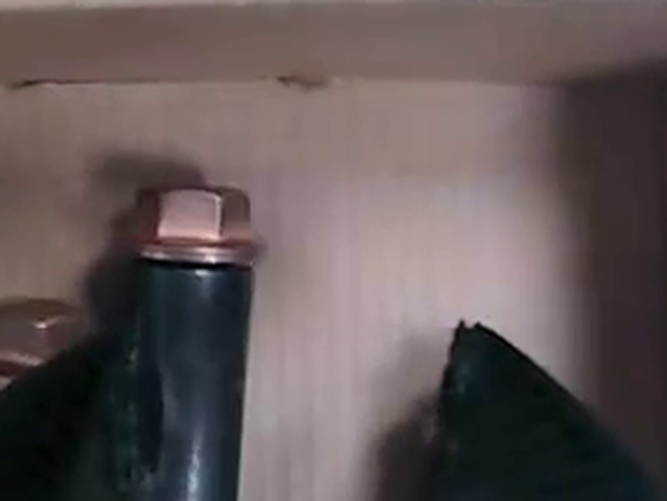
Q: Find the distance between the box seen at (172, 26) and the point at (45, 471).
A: Taking depth into account, the box seen at (172, 26) and the point at (45, 471) are 0.046 metres apart.
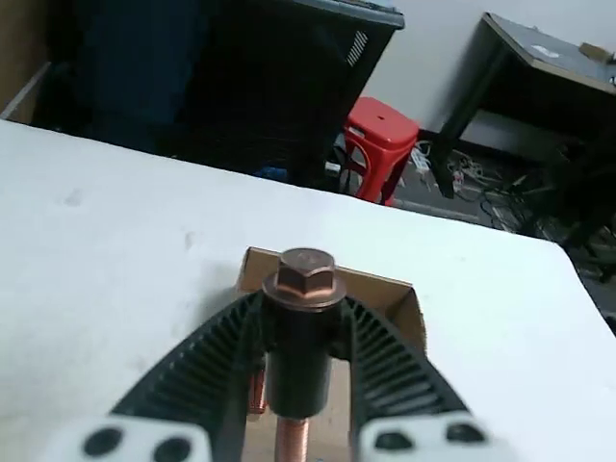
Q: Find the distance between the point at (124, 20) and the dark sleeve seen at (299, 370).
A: Taking depth into account, the point at (124, 20) and the dark sleeve seen at (299, 370) are 0.422 metres apart.
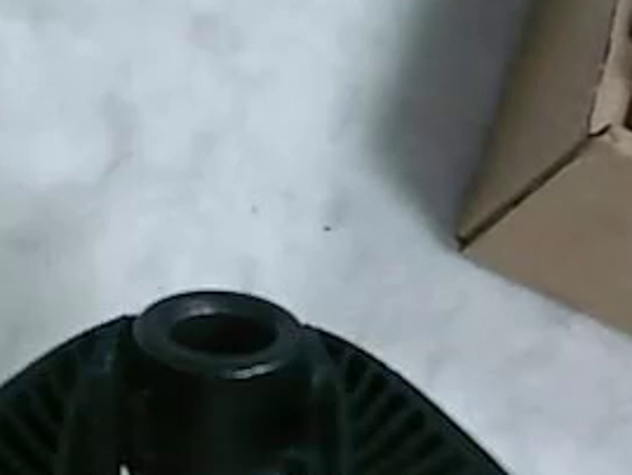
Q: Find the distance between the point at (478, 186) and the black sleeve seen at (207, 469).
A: Taking depth into account, the point at (478, 186) and the black sleeve seen at (207, 469) are 0.096 metres apart.
